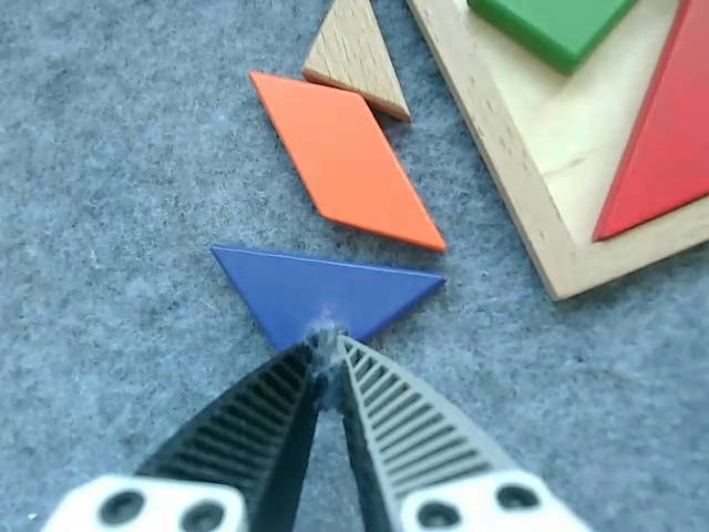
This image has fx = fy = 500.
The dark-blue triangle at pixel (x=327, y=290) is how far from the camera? 133 millimeters
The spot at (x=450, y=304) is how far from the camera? 136 millimeters
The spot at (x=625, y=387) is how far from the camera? 125 millimeters
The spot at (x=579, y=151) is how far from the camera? 130 millimeters
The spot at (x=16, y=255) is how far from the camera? 164 millimeters
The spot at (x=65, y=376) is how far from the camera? 155 millimeters
